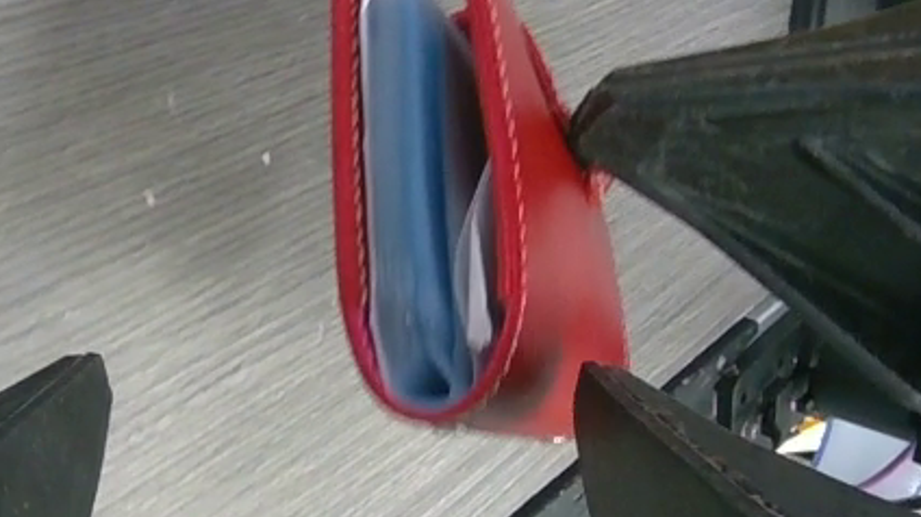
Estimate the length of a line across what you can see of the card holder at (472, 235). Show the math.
Actual size ≈ 6.4 cm
Edges: (449, 18), (495, 428)
Size in the image = √((495 − 449)² + (428 − 18)²) = 413 px
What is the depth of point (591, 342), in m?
0.151
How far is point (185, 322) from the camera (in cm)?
23.5
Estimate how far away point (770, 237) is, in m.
0.162
